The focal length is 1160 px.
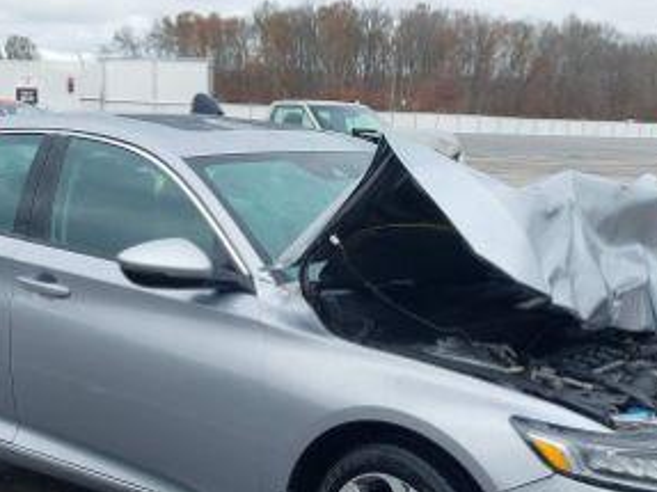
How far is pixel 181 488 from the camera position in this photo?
394cm

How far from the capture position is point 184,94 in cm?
4308

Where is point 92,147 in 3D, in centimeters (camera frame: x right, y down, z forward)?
(-91, -38, 454)

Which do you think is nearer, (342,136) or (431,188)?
(431,188)

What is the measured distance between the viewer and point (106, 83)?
141ft

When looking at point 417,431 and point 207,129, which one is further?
point 207,129

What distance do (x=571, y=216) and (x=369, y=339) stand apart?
36.8 inches

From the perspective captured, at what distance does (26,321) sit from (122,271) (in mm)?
651

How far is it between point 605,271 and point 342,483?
1.22m

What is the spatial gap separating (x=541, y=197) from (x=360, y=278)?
0.75m

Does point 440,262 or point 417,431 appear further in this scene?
point 440,262

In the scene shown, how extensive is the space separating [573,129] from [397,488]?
70148mm

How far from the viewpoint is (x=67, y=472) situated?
4.30m

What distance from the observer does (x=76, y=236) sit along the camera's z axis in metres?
4.40

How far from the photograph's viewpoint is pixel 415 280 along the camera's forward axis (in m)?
3.96

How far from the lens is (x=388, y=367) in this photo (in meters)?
3.44

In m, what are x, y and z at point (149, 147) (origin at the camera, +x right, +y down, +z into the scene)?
(-0.66, -0.36, 4.37)

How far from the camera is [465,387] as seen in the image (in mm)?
3307

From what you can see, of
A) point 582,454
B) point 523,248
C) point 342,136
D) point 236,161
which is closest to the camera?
point 582,454

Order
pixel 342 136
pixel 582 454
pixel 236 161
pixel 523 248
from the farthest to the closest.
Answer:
pixel 342 136 > pixel 236 161 > pixel 523 248 > pixel 582 454

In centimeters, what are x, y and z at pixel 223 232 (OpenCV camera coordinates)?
(-36, -5, 400)

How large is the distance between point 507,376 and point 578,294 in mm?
548

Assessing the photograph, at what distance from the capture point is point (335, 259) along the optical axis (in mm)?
3829
